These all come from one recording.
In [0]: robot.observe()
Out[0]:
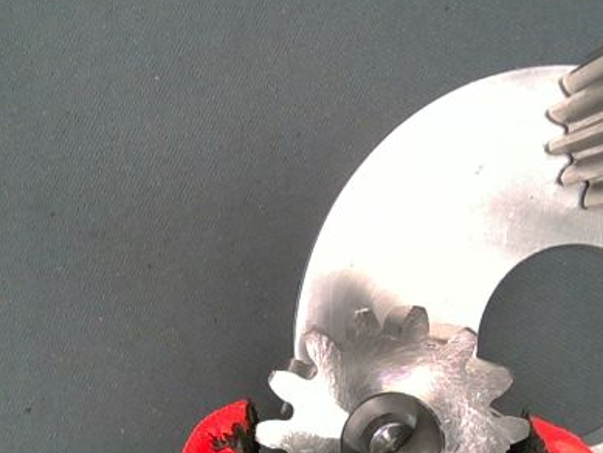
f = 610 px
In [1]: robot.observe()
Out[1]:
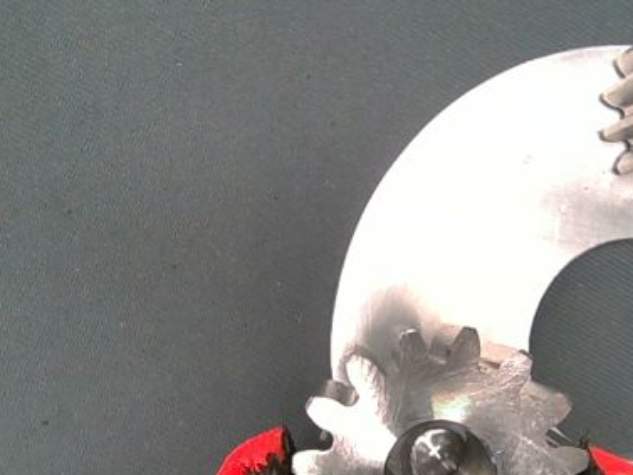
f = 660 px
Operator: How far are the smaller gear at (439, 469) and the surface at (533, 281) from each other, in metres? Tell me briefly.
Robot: I'd say 0.068 m.
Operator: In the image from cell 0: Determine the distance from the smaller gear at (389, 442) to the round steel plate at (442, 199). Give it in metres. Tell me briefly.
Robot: I get 0.072 m.
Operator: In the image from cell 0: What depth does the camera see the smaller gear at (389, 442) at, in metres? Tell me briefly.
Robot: Somewhere near 0.088 m.
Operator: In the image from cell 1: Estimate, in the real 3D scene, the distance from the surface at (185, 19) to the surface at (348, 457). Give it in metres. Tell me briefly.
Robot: Roughly 0.107 m.
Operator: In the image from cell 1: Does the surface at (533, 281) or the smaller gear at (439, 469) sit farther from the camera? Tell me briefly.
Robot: The surface at (533, 281) lies farther out.
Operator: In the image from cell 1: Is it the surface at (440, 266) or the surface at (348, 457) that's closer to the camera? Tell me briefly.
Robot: The closer one is the surface at (348, 457).
